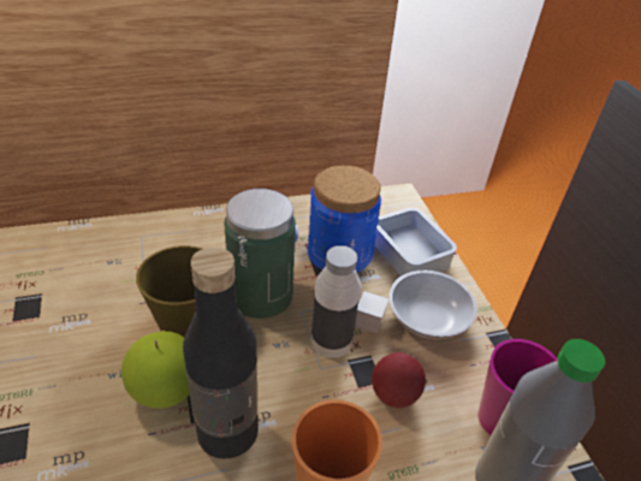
[INFO] distant one of the bottle at (336, 304), the spot at (39, 122): spot at (39, 122)
[INFO] which nearer the ball at (398, 380) vs the spot at (361, 432): spot at (361, 432)
[INFO] the spot at (211, 250)-the tray at (414, 242) closer to camera: spot at (211, 250)
[INFO] the spot at (303, 188) distance from viewpoint (centimeters): 108
[INFO] the spot at (150, 130) camera distance (centimeters): 92
[INFO] the spot at (117, 330) depth (centimeters): 65
[INFO] the spot at (205, 290) camera depth (centimeters): 41
